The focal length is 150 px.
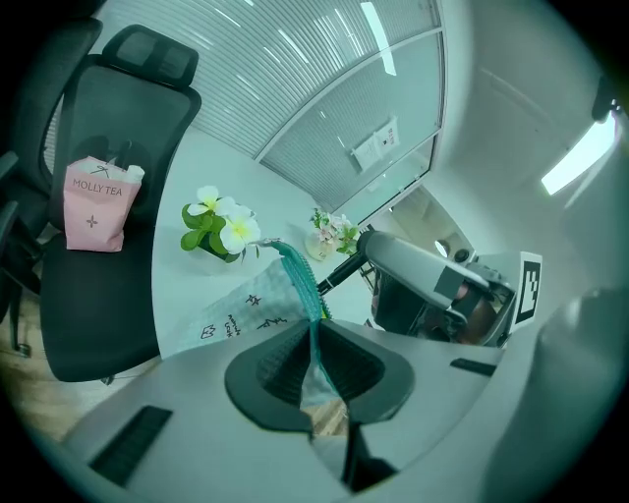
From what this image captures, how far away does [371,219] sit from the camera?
2394 mm

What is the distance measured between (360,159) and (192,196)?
4.174ft

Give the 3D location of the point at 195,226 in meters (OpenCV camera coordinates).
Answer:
(-0.148, -0.029, 0.159)

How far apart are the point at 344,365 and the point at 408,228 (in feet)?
14.948

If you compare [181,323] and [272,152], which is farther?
[272,152]

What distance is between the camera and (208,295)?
0.716ft

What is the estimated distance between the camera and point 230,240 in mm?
173

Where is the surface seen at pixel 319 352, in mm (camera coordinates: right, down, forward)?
(6, 79, 100)

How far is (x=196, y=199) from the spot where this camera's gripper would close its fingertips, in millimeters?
391

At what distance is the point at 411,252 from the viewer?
0.090 meters

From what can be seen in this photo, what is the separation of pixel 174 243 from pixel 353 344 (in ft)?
1.022

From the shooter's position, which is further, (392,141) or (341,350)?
(392,141)

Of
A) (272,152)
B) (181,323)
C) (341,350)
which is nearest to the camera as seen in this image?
(341,350)

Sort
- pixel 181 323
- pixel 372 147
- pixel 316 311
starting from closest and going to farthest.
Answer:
pixel 316 311 → pixel 181 323 → pixel 372 147

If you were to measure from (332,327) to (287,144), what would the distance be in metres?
0.995

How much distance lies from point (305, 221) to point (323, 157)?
1.915 ft

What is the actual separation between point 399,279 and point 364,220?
2493 millimetres

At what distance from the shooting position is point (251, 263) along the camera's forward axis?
1.101 ft

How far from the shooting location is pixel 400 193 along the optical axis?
6.930 feet

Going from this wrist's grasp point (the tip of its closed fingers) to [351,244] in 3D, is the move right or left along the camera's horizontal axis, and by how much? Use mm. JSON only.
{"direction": "right", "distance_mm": 140}

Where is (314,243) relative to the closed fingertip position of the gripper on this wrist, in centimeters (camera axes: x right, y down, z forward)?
(0.0, -7.6, 44.8)

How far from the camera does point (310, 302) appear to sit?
10.4 cm

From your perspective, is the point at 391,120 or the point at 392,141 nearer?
the point at 391,120

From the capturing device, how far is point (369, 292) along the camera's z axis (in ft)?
2.901

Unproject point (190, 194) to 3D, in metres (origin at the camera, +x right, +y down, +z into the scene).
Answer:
(-0.301, -0.136, 0.295)

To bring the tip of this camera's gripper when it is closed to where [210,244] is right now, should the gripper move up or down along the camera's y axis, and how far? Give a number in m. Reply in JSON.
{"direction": "up", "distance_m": 0.060}

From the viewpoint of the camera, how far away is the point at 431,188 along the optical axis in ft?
6.488
